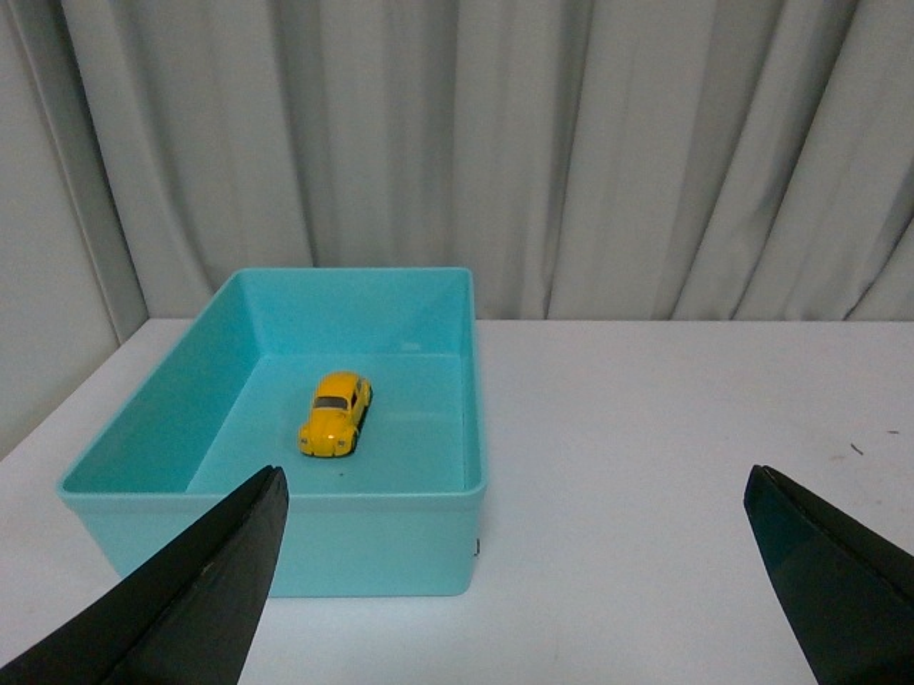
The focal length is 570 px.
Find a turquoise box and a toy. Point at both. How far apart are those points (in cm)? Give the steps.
Turquoise box: pixel (210, 407), depth ≈ 49.5 cm
Toy: pixel (340, 400), depth ≈ 47.5 cm
Difference in the image plane ≈ 11.8 cm
Depth difference = 49.5 − 47.5 = 2.0 cm
Distance = √(difference in the image plane² + depth difference²) = √(11.8² + 2.0²) = 12.0 cm
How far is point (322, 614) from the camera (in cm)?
36.0
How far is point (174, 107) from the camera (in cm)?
55.9
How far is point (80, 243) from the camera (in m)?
0.576
